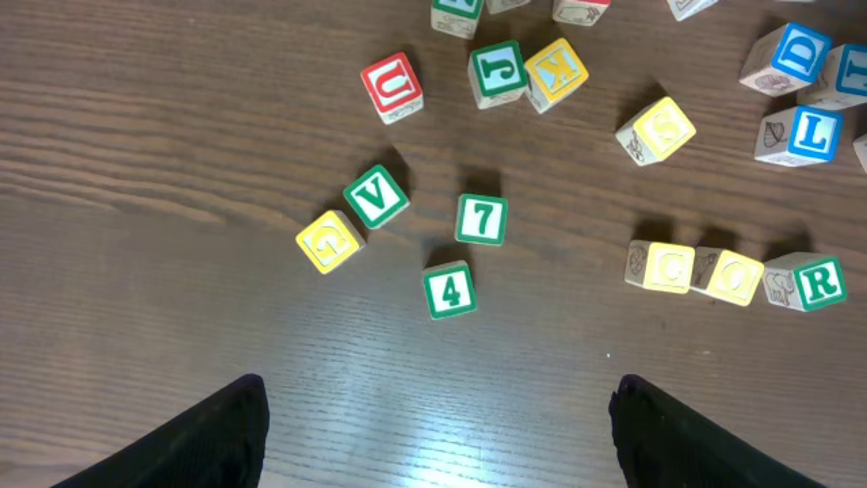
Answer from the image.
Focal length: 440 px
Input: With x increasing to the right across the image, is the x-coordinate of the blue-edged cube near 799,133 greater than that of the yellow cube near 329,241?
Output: yes
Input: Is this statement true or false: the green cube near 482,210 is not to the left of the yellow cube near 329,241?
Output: true
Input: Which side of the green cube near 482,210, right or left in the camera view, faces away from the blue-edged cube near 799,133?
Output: left
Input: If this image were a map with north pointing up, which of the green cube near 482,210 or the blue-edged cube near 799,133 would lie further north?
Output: the blue-edged cube
